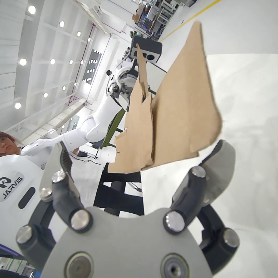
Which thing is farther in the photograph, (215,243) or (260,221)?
(260,221)

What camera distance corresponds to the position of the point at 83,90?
20.981 ft

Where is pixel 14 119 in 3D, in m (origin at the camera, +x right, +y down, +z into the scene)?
(-4.537, -0.713, 4.095)

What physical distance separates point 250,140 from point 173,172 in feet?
0.777

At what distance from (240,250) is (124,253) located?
257mm

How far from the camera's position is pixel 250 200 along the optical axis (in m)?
0.204

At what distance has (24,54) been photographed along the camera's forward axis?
3447 mm

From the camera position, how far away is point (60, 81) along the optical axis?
541.2 cm

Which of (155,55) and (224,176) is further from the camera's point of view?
(155,55)

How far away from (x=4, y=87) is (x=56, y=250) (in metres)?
5.615

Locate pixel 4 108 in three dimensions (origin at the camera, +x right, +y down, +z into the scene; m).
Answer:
(-4.384, -0.992, 3.564)

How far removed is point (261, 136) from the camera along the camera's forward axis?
0.718ft

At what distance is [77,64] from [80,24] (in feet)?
5.757

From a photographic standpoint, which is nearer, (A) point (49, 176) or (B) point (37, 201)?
(A) point (49, 176)

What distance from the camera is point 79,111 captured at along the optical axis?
6.305 m

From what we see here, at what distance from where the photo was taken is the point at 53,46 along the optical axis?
4153mm

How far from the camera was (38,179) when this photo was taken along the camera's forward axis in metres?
0.403

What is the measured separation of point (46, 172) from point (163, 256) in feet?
0.273

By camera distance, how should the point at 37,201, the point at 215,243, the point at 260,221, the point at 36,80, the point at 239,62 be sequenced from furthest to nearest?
1. the point at 36,80
2. the point at 37,201
3. the point at 239,62
4. the point at 260,221
5. the point at 215,243

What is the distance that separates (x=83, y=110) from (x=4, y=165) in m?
6.652

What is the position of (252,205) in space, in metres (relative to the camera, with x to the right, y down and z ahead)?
(0.186, 0.110, 0.199)

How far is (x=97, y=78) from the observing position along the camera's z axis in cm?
604.4

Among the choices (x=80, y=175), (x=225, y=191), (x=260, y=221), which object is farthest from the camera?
(x=80, y=175)
